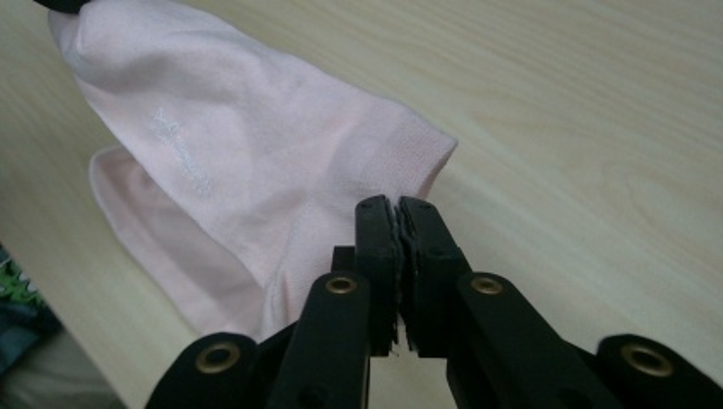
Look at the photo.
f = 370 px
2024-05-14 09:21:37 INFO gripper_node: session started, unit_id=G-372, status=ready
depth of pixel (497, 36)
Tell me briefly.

I'd estimate 9.7 inches.

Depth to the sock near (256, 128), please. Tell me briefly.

I'd estimate 4.5 inches.

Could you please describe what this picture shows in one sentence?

A black gripper with closed jaws is positioned over a pale pink sock lying on a light wood-grain table.

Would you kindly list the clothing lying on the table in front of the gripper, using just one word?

Sock

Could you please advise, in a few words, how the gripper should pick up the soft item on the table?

Pinch a fold gently.

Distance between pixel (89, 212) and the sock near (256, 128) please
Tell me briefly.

My estimate is 6.9 inches.

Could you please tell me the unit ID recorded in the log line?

The unit ID recorded in the log line is G-372.

